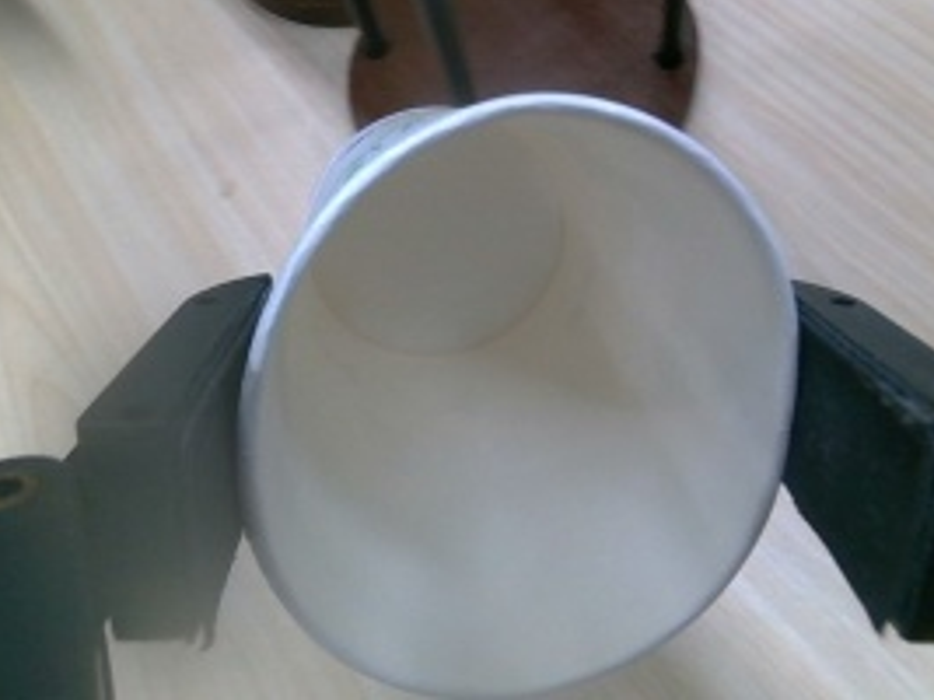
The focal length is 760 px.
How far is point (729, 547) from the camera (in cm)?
8.8
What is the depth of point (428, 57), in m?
0.238
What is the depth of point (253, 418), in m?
0.077
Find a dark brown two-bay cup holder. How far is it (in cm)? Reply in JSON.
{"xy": [550, 29], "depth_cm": 23.2}
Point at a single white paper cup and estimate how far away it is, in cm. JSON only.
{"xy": [522, 383], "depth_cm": 14.1}
